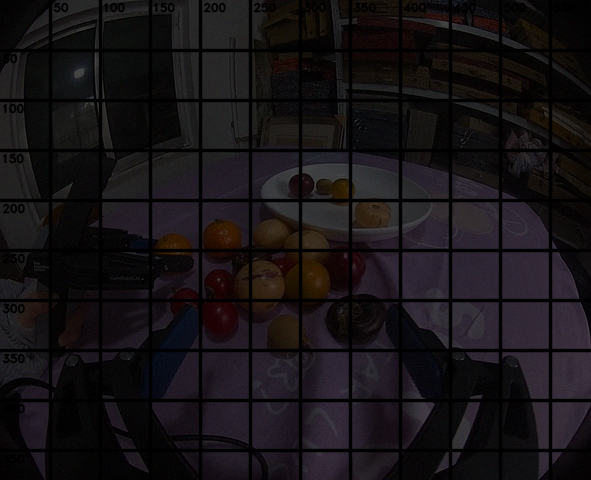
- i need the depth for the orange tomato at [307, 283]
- ~7.1 inches
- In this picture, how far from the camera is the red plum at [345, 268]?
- ~7.6 inches
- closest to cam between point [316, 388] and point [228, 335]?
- Point [316, 388]
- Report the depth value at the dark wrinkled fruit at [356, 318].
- ~6.2 inches
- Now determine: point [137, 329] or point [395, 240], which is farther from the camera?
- Point [395, 240]
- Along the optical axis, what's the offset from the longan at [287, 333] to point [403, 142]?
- ~39.2 inches
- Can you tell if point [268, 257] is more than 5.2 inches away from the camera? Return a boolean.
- True
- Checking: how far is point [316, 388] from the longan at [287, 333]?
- ~1.8 inches
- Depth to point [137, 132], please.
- ~41.3 inches
